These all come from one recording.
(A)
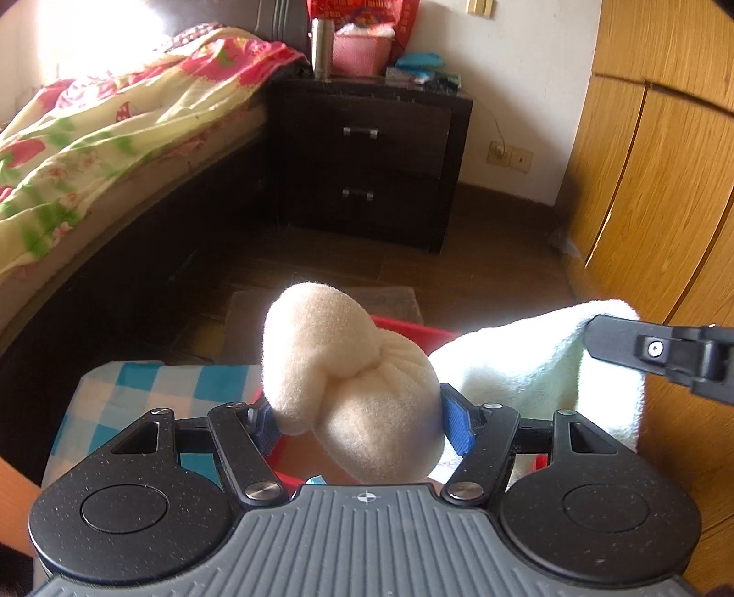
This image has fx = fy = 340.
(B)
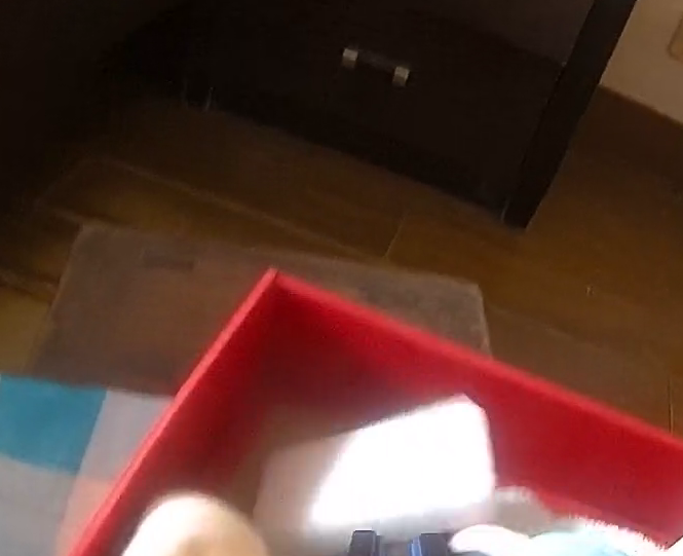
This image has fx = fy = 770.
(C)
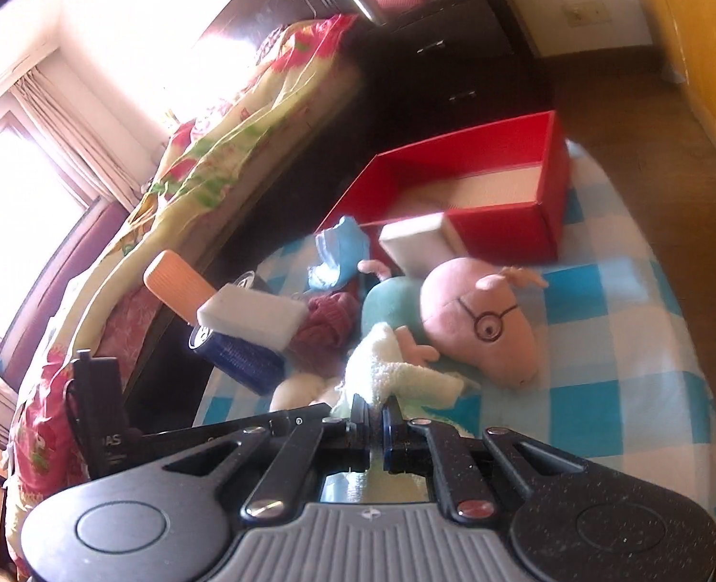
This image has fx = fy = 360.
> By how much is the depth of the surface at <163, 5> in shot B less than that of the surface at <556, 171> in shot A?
16.1 cm
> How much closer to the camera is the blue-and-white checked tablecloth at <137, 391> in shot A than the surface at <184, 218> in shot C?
33.7 cm
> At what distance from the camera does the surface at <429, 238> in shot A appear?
Approximately 100.6 cm
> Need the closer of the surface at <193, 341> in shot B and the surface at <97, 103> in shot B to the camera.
The surface at <193, 341> in shot B
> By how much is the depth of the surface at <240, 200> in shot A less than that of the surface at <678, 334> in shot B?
13.9 cm
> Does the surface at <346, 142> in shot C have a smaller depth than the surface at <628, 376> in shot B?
Nope
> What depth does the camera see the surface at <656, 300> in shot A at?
Approximately 53.2 cm
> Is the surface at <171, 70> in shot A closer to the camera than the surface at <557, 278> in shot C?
Nope
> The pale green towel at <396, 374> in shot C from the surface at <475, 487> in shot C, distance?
Approximately 6.9 cm
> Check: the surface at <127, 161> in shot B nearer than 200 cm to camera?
Yep
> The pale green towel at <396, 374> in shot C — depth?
Approximately 12.7 cm
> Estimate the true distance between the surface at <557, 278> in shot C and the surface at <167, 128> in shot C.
Approximately 275.8 cm
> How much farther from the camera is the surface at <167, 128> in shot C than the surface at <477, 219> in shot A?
93.7 cm
